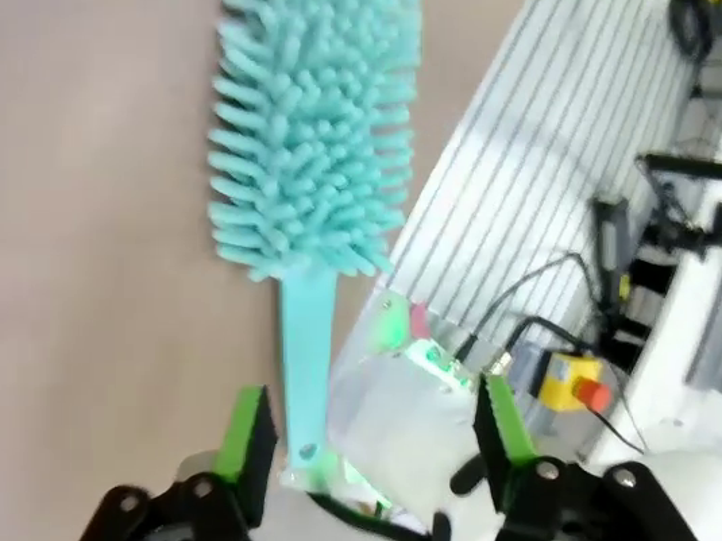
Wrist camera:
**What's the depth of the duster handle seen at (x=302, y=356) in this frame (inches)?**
12 in

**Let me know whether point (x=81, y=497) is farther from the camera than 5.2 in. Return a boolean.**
True

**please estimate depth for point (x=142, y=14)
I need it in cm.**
22 cm

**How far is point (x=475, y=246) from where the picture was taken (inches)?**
22 in

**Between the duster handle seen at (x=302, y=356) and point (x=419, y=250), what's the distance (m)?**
0.24 m

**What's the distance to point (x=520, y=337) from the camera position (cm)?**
62 cm

